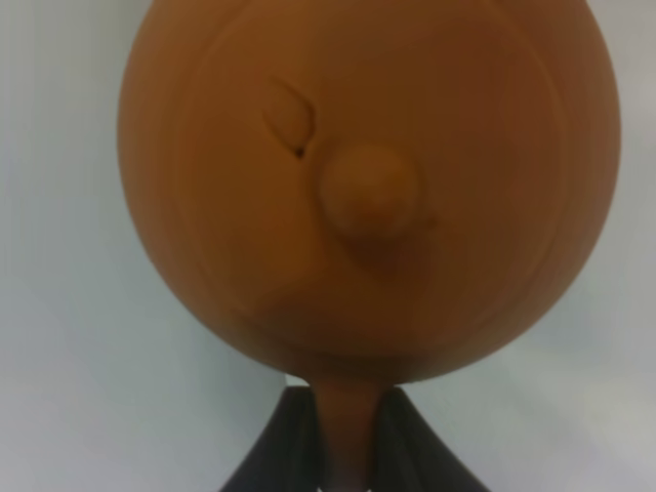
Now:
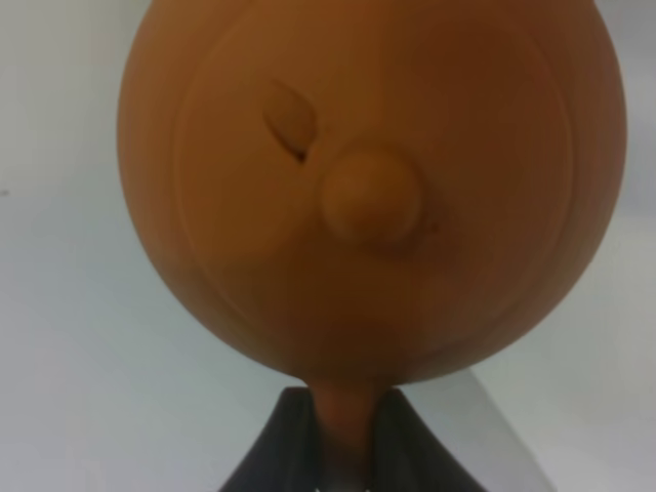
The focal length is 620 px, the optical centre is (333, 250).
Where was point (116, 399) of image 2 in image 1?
out of view
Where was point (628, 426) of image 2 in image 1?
hidden
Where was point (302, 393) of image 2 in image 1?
on the gripper
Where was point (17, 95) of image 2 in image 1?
out of view
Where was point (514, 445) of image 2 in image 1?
hidden
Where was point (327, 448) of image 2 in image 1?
moved
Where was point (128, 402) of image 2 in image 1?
out of view
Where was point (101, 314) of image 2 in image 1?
out of view
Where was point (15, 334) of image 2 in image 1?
out of view
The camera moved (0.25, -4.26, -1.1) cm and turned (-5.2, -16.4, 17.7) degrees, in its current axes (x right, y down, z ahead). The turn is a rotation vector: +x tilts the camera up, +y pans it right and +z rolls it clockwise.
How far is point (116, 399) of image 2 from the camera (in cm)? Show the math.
In image 1: out of view, so can't triangulate
Depth by eye ≈ 27.1 cm
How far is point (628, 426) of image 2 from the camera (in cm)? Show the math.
In image 1: hidden, so can't triangulate
Depth by eye ≈ 26.2 cm
